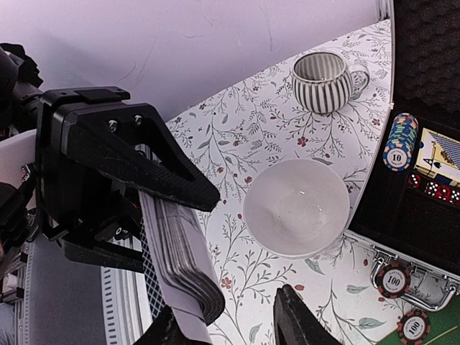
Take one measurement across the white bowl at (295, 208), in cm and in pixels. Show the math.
Actual size ≈ 11.4 cm
Opposite edges: (258, 243), (335, 171)
Size in the image = √((335 − 258)² + (243 − 171)²) = 105 px
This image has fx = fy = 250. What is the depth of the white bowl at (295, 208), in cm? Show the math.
Distance = focal length × actual size ÷ size in the image = 250 × 11.4 ÷ 105 = 27.1 cm
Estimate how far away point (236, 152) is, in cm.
41.6
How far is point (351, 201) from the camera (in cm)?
29.2
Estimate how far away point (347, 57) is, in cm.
43.8
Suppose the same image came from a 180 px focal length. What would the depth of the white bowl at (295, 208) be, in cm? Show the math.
Distance = focal length × actual size ÷ size in the image = 180 × 11.4 ÷ 105 = 19.5 cm
